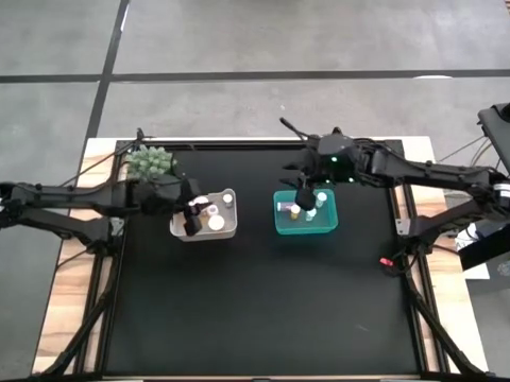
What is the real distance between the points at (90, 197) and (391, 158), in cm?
64.7
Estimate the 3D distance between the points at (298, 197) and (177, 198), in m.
0.28
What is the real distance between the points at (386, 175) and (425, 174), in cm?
7.6
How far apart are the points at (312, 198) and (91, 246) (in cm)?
60.5
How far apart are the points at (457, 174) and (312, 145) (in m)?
0.32
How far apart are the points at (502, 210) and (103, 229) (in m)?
0.93
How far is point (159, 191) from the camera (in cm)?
72.5
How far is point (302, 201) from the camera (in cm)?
78.3
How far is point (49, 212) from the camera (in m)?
0.81
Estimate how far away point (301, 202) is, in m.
0.79
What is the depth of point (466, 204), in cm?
77.1
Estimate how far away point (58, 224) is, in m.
0.82
